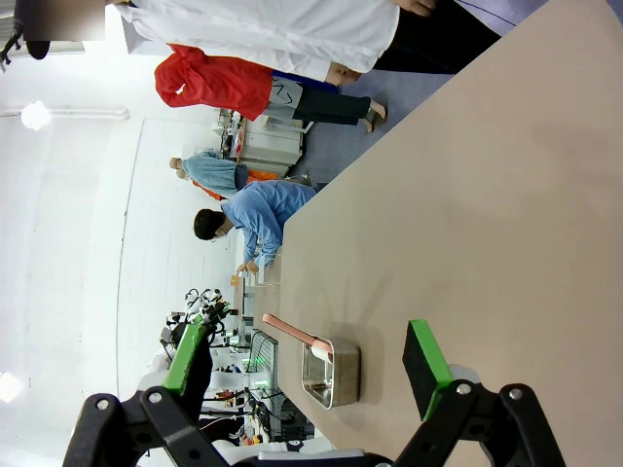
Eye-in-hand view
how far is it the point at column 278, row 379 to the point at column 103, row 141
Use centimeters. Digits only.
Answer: 397.2
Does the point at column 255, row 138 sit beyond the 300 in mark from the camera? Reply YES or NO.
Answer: NO
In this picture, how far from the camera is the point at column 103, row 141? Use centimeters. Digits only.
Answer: 375.0
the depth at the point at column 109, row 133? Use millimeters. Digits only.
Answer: 3789
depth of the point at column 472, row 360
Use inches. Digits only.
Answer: 13.5
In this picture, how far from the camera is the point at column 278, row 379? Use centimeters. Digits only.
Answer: 115.3
